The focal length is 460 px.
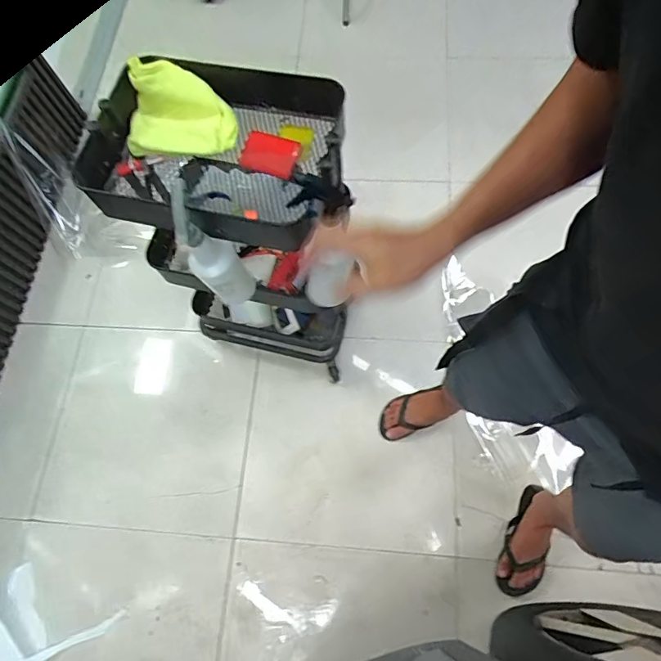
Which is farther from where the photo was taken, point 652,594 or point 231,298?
point 652,594

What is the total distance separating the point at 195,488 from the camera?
1314 mm

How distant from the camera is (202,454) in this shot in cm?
136.7

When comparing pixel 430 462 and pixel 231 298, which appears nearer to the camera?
pixel 231 298

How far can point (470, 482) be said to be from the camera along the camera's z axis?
1279 millimetres

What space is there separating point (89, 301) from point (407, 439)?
1152 millimetres

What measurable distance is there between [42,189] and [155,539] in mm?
1194

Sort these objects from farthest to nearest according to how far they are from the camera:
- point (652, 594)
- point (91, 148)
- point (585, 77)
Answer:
point (652, 594), point (91, 148), point (585, 77)

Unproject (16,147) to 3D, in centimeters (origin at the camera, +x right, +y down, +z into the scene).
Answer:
(-99.8, -58.2, 145.4)

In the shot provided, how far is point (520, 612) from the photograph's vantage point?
101.5 cm

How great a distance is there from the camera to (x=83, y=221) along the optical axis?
154.1 centimetres

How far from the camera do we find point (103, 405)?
4.824 ft

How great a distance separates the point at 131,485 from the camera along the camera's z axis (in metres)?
1.328

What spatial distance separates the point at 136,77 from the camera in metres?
0.811

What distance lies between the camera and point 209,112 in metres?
0.830

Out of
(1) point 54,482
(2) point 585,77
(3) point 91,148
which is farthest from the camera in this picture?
(1) point 54,482

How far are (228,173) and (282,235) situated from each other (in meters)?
0.450

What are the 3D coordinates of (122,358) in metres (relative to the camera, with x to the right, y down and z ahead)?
(-0.686, 0.093, 1.505)

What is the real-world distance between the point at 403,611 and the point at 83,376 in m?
1.192

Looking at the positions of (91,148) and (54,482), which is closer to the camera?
(91,148)

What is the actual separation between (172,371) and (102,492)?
39.6 centimetres

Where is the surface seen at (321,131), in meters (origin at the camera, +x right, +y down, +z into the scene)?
(-0.017, -0.366, 0.840)

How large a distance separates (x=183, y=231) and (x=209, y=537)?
0.918 metres
